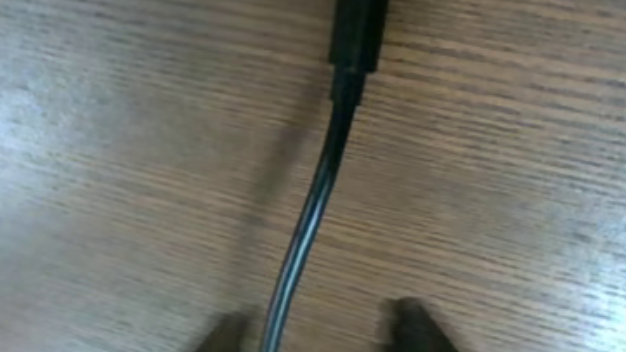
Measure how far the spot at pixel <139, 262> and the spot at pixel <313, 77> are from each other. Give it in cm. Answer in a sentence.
It's about 8.1 cm.

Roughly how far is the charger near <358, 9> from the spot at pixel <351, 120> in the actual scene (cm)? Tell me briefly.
Roughly 2.2 cm.

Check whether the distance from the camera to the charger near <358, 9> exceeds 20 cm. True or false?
false

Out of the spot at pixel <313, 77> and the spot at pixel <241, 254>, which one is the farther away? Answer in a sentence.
The spot at pixel <241, 254> is further away.

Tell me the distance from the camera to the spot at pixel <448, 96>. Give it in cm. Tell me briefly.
About 11.5 cm.

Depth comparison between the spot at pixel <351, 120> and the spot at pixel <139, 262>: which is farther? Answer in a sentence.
The spot at pixel <139, 262> is further away.

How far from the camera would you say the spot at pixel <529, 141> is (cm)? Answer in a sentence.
That's 11.4 cm.

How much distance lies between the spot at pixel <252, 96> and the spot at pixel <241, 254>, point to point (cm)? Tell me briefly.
Just about 4.6 cm.

